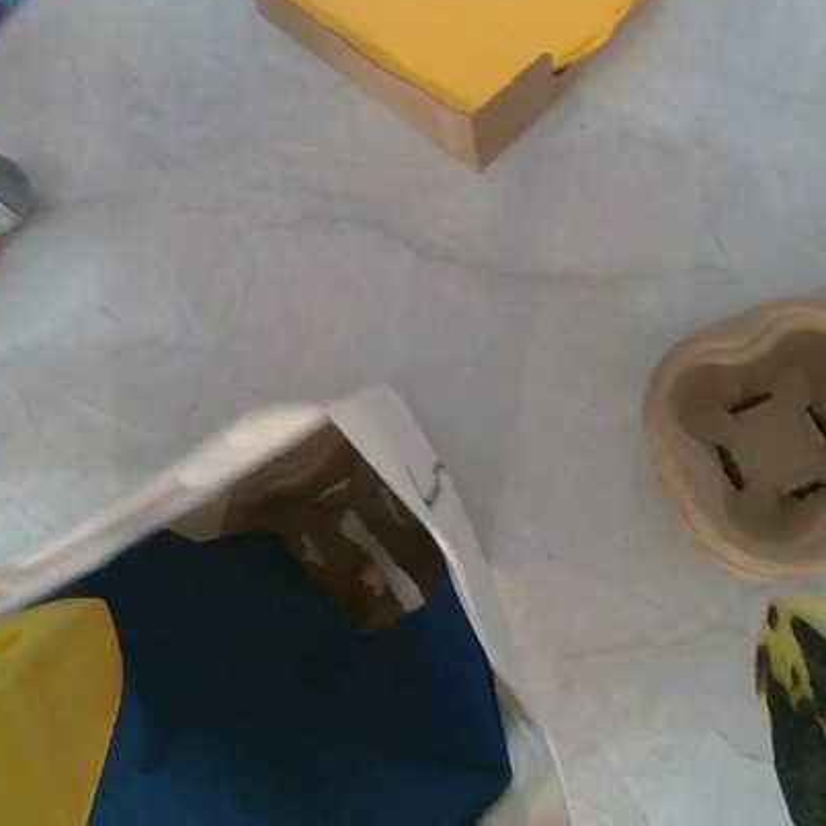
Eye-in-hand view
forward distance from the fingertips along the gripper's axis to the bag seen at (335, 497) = 263 millimetres
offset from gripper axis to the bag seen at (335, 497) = Left by 47 millimetres, down by 180 millimetres
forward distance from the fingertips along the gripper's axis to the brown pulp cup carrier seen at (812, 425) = 241 millimetres
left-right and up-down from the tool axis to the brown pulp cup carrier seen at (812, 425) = Right by 174 millimetres, down by 124 millimetres
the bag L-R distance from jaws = Left by 47 millimetres
